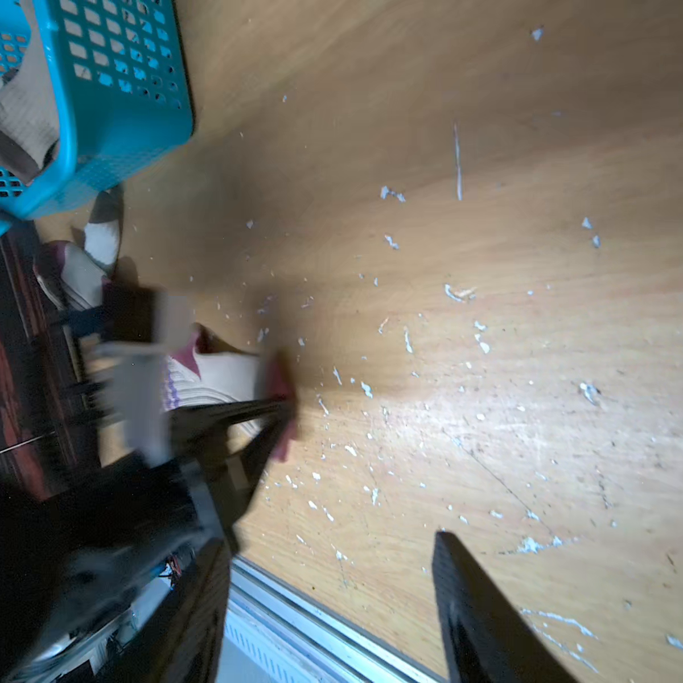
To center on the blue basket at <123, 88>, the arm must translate left.
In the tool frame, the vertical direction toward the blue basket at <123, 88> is up.
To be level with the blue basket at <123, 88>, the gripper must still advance 22.0 cm.
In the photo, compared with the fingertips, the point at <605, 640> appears lower.
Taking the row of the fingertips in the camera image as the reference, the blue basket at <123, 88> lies above it.
